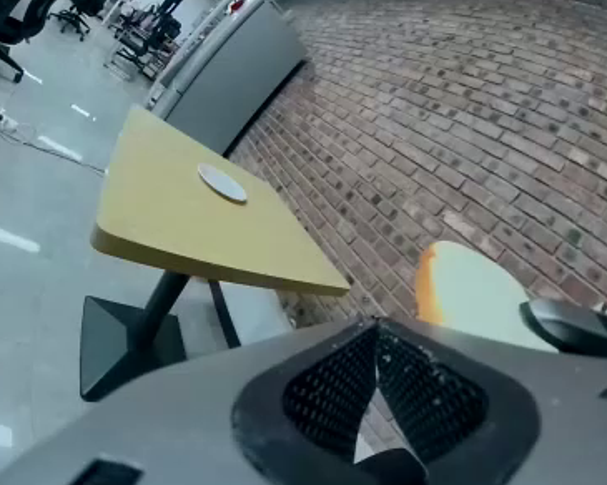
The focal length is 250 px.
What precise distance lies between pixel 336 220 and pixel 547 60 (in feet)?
3.771

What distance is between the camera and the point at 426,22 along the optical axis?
38.16 inches

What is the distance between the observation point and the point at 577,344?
0.105 m

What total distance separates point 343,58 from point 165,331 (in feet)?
6.031

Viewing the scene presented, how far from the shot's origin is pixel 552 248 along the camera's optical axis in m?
0.492

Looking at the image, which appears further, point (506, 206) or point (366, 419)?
point (366, 419)

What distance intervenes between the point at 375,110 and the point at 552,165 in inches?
32.76

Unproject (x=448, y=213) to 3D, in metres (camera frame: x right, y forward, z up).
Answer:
(0.478, 0.741, 0.085)

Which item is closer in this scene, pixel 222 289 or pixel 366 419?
pixel 366 419

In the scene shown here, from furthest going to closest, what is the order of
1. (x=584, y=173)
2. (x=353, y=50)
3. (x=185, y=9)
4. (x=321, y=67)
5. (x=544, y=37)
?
(x=185, y=9) → (x=321, y=67) → (x=353, y=50) → (x=544, y=37) → (x=584, y=173)

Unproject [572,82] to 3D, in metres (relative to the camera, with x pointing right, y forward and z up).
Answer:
(0.952, 0.441, 0.555)

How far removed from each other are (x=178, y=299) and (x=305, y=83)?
157.1 centimetres

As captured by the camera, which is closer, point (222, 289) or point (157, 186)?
point (157, 186)

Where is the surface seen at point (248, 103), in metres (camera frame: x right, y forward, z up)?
(-0.457, 1.738, 1.010)

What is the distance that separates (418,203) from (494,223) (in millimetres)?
281

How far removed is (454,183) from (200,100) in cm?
171.6

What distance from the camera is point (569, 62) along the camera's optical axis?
44.2 centimetres

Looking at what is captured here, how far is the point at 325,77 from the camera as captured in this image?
1439 millimetres

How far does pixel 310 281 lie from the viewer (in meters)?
0.610

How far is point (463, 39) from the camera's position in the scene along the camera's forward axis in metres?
0.793

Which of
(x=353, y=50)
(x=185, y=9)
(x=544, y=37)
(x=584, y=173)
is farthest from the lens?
(x=185, y=9)

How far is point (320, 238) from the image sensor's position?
3.672 ft

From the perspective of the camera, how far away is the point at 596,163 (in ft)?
1.317
